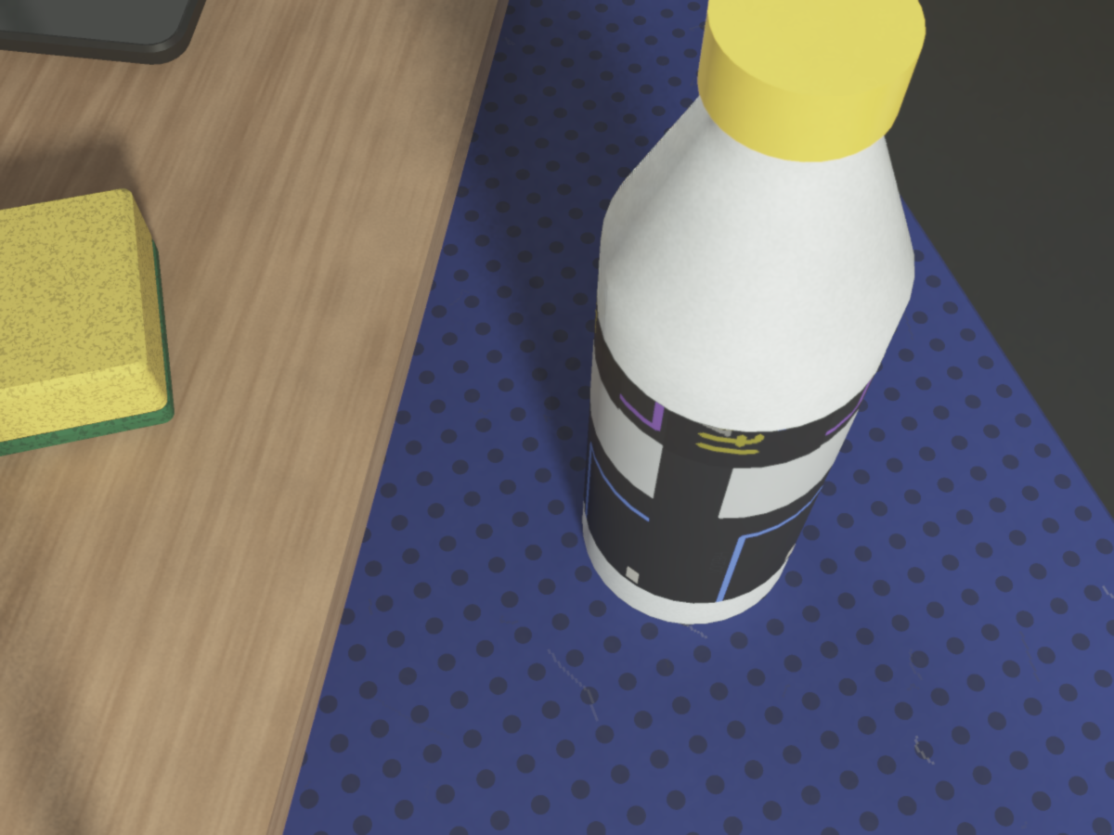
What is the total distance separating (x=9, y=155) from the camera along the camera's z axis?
0.36m

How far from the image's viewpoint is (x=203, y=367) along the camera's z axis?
32.0 centimetres

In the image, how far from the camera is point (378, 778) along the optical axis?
0.924ft

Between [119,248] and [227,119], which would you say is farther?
[227,119]

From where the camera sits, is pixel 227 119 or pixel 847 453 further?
pixel 227 119

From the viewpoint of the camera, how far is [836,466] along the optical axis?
323 millimetres

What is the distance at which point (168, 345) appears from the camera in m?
0.32

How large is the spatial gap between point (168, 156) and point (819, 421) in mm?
232

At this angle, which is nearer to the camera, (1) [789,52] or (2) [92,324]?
(1) [789,52]

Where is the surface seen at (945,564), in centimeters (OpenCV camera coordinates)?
(10.2, 3.9, 31.0)

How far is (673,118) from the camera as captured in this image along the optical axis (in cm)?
38.5

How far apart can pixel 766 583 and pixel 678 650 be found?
2.8 cm

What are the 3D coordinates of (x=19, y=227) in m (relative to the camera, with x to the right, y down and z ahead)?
(-0.140, -0.049, 0.308)

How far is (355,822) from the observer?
0.28 metres

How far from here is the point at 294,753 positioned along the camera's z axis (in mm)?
275

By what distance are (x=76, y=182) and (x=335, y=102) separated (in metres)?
0.08

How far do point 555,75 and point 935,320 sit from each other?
0.15 m
